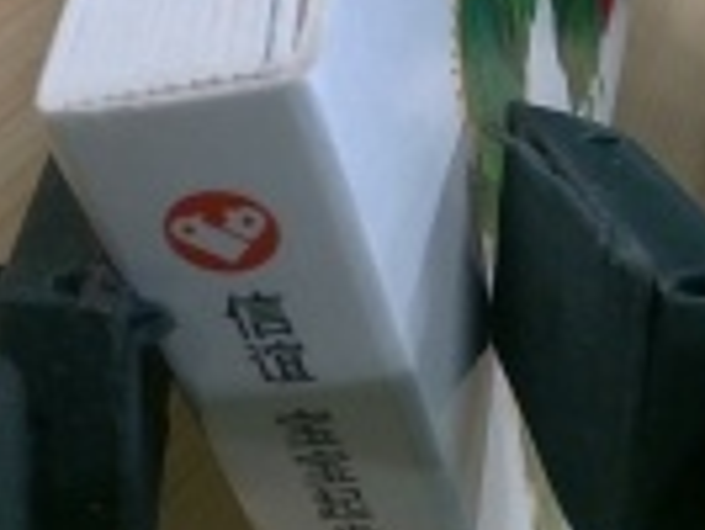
estimated depth of the surface at (347, 60) (inches): 3
the surface at (659, 394) camera range (inches): 3
the surface at (230, 320) depth from viewpoint (inches): 3
nearer the camera, the surface at (479, 294) or the surface at (654, 442): surface at (654, 442)
measured depth of the surface at (691, 405) (inches): 3
